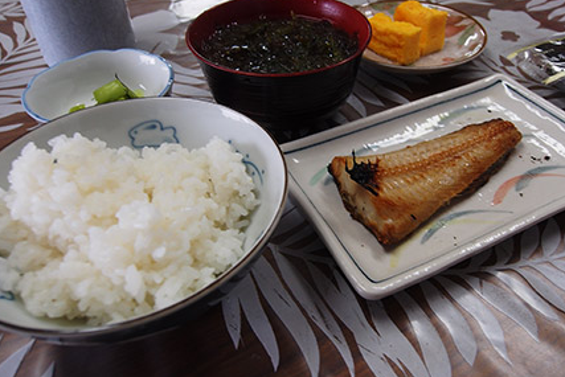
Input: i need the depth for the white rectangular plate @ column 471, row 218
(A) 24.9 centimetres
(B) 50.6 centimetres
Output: A
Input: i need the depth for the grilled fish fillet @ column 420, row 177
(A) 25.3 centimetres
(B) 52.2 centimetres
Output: A
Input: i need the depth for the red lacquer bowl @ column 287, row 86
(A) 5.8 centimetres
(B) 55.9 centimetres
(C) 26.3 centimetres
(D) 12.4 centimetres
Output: C
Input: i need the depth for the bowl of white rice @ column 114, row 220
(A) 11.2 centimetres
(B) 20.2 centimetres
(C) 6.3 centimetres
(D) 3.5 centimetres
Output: B
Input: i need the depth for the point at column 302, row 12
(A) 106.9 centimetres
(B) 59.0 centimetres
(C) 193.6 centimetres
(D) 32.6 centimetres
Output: D
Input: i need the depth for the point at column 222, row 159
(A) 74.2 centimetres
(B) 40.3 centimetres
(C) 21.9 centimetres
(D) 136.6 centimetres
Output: C
